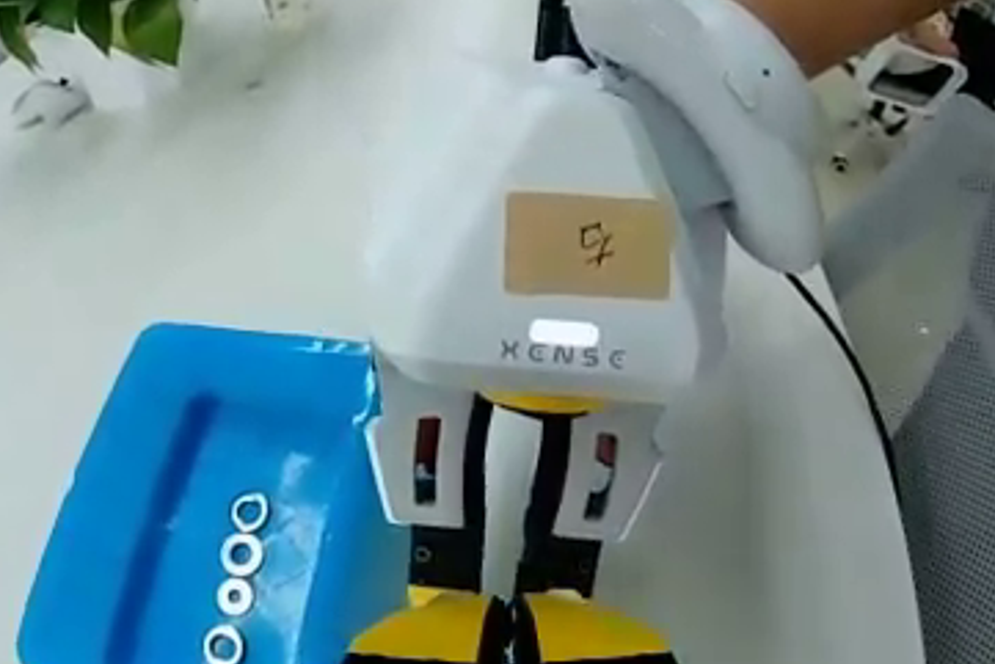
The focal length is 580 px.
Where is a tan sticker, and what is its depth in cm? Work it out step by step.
Location: (569, 246)
Endpoints: (505, 242), (670, 249)
Size in pixels = √((670 − 505)² + (249 − 242)²) = 165 px
Physical size ≈ 2.6 cm
Depth = focal length × physical size ÷ size in pixels = 580 × 2.6 ÷ 165 = 9.1 cm
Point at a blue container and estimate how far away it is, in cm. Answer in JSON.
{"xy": [213, 414], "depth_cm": 26.1}
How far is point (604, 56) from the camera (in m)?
0.094
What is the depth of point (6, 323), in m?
0.295
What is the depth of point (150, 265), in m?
0.332
